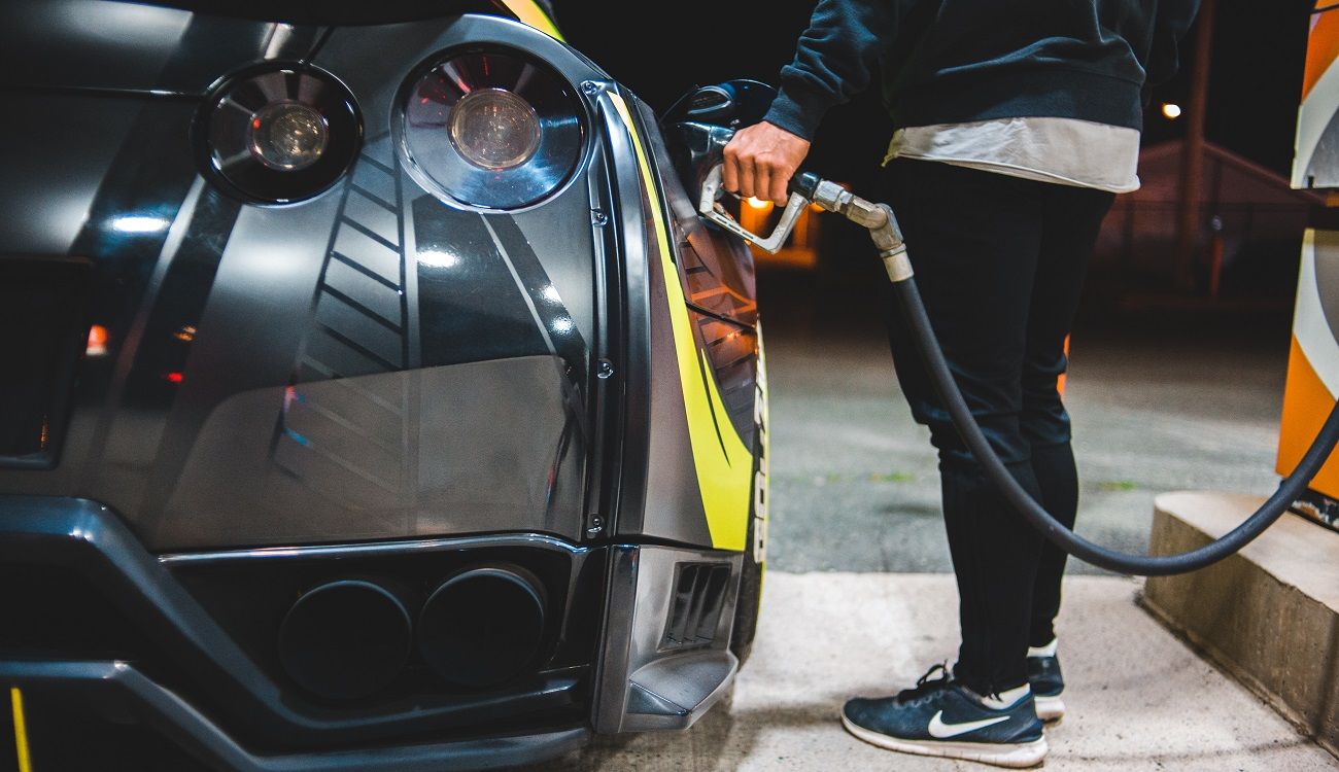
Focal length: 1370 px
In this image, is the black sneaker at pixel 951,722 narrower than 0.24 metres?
yes
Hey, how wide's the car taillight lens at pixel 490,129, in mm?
195 millimetres
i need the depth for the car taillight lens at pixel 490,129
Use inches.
57.1 inches
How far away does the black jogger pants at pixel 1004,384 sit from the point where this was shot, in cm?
178.1 centimetres
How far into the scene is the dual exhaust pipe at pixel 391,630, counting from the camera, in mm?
1402 millimetres
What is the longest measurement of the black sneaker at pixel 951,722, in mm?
272 millimetres
